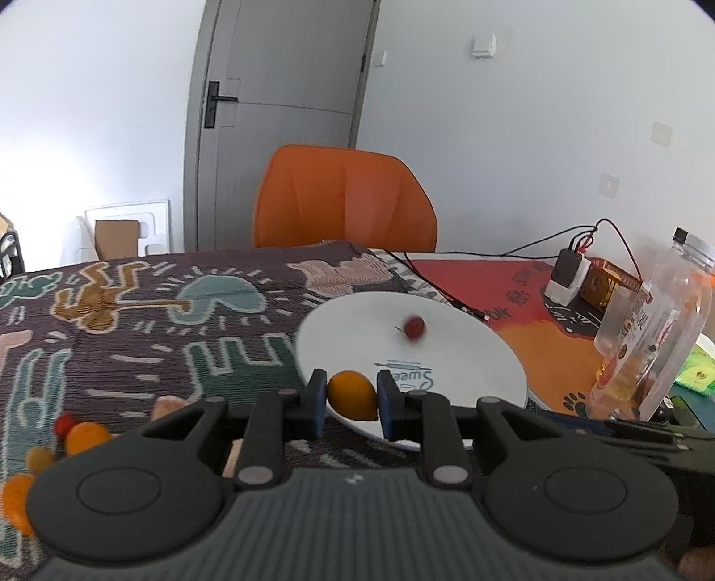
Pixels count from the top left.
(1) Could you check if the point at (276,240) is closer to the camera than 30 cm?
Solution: no
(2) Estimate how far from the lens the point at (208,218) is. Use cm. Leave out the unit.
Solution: 150.8
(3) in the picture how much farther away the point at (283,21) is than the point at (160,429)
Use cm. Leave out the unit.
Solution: 107.6
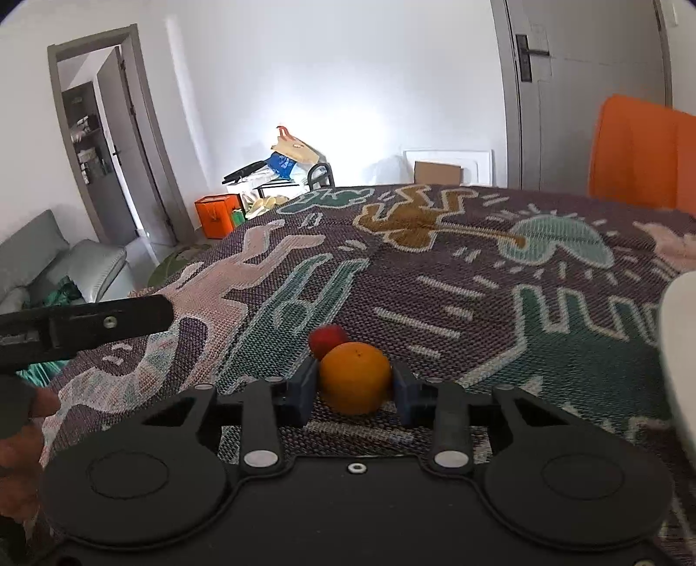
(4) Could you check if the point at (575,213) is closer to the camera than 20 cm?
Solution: no
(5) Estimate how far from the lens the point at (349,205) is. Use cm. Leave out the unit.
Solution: 41.5
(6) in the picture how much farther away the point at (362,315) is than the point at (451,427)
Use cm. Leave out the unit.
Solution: 15.6
